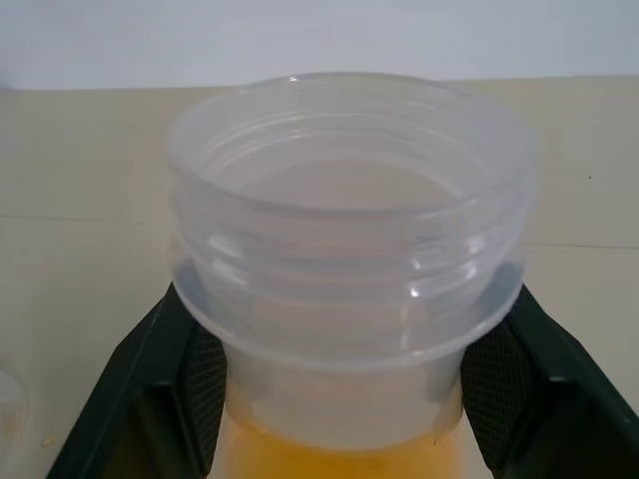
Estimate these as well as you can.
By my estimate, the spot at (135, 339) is 6.2 cm from the camera.
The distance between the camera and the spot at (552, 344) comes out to 6.2 cm.
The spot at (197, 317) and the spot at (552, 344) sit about 5.7 cm from each other.
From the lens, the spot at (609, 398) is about 5.7 cm away.
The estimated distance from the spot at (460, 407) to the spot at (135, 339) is 6.3 cm.
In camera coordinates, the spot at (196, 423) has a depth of 6.3 cm.
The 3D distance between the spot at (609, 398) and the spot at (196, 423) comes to 6.3 cm.
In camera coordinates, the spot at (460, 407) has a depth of 7.9 cm.
